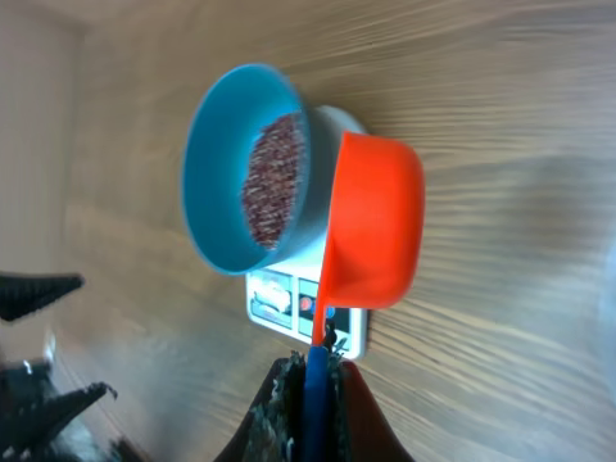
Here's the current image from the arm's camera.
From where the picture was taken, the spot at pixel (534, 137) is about 27.3cm away.
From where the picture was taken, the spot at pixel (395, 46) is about 35.5cm away.
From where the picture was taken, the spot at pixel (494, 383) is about 28.6cm away.
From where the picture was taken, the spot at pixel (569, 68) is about 25.9cm away.
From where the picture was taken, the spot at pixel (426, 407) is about 32.2cm away.
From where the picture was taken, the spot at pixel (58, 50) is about 90.1cm away.
